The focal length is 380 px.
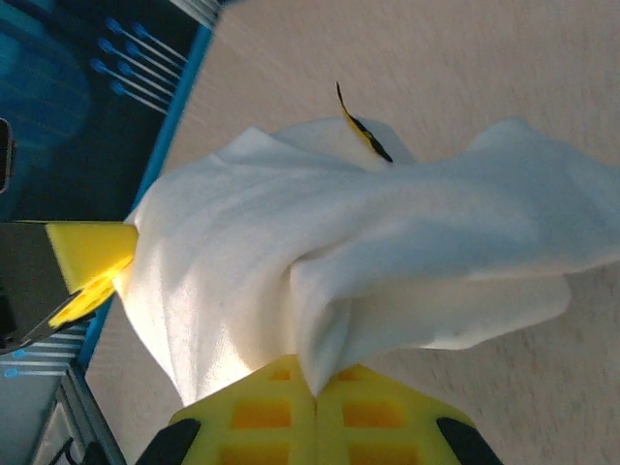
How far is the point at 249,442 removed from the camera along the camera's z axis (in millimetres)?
58

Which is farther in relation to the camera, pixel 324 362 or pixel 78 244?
pixel 78 244

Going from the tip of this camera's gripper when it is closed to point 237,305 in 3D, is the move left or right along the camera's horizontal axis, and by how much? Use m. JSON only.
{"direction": "left", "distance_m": 0.022}

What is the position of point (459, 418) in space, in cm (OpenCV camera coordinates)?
(2.5, 3.0, 6.3)

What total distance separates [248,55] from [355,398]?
582mm

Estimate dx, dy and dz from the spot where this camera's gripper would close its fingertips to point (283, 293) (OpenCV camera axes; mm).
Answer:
(-9, -20, 8)

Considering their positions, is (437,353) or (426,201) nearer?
(426,201)

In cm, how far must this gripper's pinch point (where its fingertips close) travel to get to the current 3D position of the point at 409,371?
20.5

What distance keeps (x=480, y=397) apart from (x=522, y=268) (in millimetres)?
177

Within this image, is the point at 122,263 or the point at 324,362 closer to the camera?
the point at 324,362

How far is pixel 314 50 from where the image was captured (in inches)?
17.86

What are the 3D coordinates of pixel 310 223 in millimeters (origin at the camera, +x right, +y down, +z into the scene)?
(0, -4, 103)

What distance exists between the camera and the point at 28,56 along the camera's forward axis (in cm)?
57.7

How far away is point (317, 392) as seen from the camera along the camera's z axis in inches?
2.81

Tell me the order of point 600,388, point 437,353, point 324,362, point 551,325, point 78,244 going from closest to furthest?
point 324,362 → point 78,244 → point 600,388 → point 551,325 → point 437,353

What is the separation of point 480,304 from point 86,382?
2.492 ft

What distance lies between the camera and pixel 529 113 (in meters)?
0.265

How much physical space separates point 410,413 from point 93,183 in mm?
747

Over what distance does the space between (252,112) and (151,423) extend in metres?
0.425

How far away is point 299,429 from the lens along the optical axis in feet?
0.197

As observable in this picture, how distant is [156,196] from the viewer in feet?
0.597

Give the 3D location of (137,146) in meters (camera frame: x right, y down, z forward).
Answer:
(-0.328, -0.169, 0.710)

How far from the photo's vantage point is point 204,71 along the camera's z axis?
65.0cm

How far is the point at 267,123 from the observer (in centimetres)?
47.7

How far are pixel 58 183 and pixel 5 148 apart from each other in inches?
19.79

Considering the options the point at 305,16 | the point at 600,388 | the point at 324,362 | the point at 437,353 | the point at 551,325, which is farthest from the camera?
the point at 305,16

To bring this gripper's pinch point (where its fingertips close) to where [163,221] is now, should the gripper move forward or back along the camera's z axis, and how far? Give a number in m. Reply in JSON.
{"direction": "forward", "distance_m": 0.074}
